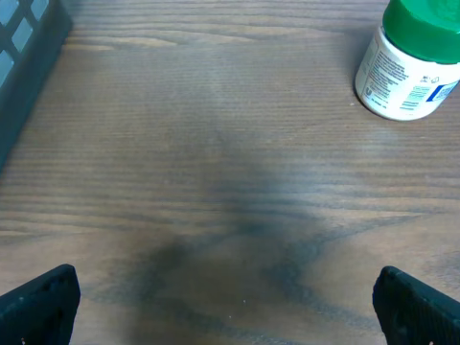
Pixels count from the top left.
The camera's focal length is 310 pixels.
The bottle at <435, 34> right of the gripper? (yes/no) Yes
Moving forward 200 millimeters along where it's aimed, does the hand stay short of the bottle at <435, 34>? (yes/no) No
